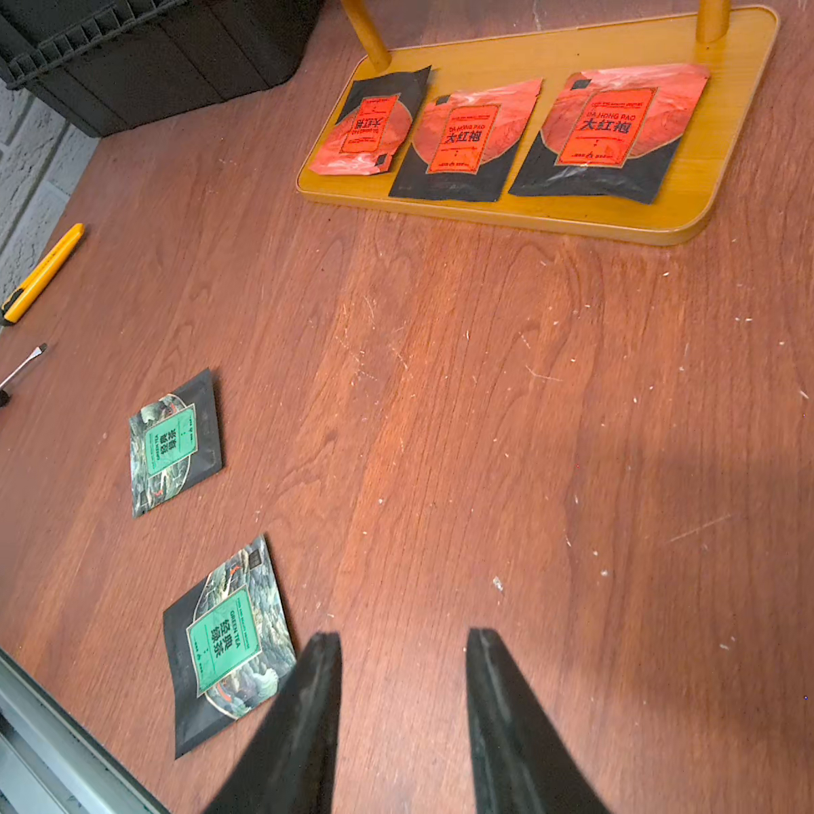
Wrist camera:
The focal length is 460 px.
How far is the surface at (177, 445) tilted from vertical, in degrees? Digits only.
86

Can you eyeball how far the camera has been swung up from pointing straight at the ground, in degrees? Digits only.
33

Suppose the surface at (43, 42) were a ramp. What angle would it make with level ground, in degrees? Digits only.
78

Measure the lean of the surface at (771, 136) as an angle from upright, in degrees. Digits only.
90

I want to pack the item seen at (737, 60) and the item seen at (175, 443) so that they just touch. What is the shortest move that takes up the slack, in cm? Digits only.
14.7

